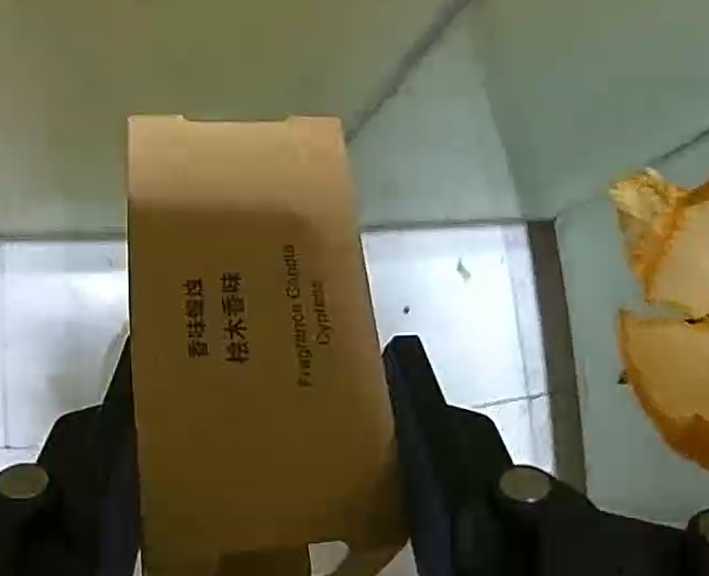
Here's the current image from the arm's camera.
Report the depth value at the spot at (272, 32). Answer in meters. 0.294
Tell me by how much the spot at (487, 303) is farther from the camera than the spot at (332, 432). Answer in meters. 0.671
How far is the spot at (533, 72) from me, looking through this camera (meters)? 0.374
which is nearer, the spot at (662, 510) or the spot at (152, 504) spot at (152, 504)
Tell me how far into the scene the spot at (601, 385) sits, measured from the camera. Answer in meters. 0.693
